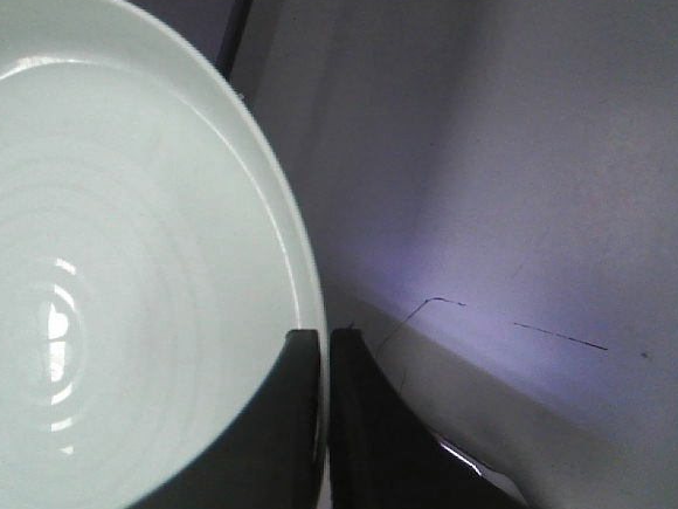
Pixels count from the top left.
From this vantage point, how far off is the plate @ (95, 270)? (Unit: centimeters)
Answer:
15.9 cm.
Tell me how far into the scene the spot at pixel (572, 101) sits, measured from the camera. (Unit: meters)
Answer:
1.058 m.
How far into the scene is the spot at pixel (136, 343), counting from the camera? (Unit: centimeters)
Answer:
15.7 cm.
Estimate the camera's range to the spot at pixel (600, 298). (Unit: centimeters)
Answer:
98.6 cm.
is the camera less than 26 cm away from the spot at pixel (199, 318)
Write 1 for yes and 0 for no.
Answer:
1
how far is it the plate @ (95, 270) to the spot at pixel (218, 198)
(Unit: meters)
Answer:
0.041 m.
